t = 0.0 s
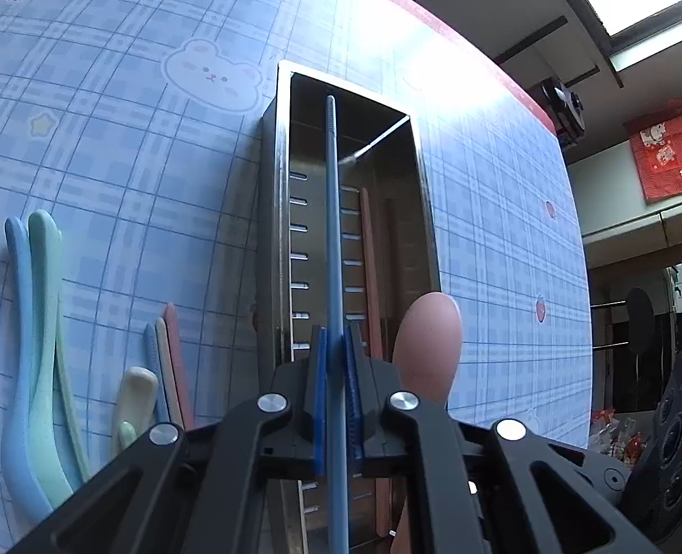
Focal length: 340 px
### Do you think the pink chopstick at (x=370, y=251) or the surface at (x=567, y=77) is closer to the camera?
the pink chopstick at (x=370, y=251)

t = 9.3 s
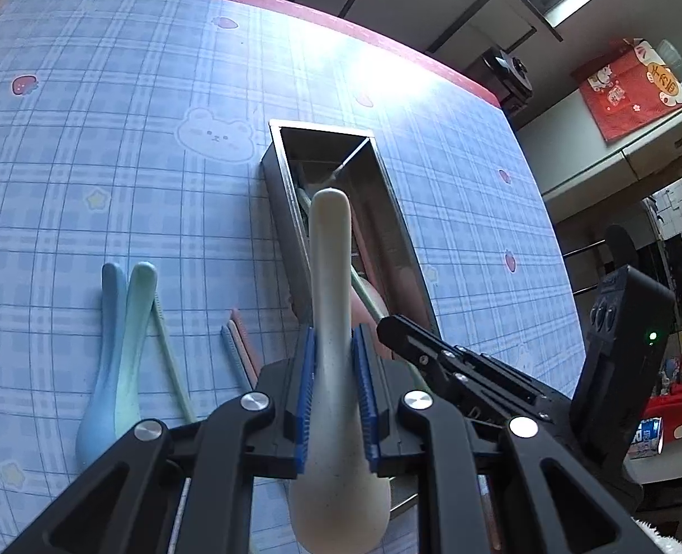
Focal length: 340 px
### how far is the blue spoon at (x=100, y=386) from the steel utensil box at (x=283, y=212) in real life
6.5 inches

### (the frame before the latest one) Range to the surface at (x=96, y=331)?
4.8 inches

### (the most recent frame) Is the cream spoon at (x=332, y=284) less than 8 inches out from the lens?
yes

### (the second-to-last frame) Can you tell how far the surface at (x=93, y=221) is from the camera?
5.1 inches

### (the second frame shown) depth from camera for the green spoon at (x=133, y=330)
6.8 inches

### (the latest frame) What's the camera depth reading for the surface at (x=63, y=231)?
6.5 inches

